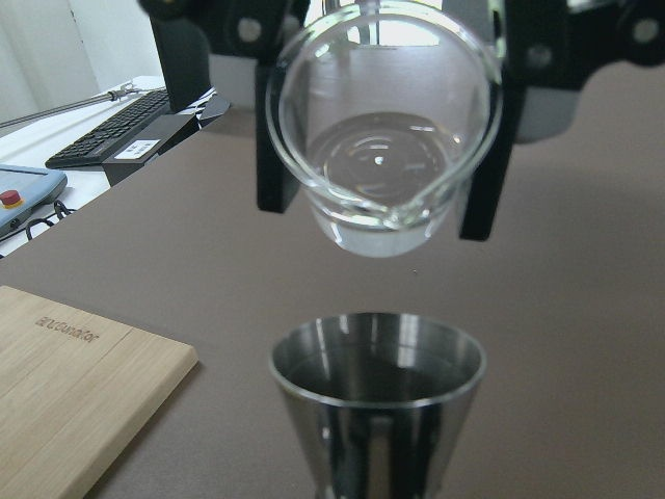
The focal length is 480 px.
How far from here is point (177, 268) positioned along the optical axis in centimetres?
50.1

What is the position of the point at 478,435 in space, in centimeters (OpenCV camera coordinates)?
(9.6, 12.1, 32.0)

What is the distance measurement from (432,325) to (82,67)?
92.77 inches

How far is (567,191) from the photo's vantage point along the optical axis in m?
0.56

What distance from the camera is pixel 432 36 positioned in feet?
0.33

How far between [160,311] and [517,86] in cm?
41.0

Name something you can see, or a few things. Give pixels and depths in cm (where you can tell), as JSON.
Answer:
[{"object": "jigger", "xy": [378, 386], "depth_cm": 11.6}, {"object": "tipped beaker", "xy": [382, 177]}]

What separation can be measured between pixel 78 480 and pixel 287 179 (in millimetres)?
283

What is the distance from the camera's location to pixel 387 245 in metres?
0.12

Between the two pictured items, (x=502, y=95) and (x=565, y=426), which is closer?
(x=502, y=95)

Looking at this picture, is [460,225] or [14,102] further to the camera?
[14,102]

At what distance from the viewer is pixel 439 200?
0.11 metres

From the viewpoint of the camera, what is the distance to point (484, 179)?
0.11 meters

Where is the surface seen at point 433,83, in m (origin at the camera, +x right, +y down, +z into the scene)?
(0.022, -0.037, 0.106)

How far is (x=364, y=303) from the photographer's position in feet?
1.43

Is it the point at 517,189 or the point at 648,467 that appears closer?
the point at 648,467

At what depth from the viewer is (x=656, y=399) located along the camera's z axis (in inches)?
12.94

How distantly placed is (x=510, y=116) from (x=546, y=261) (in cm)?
39.4
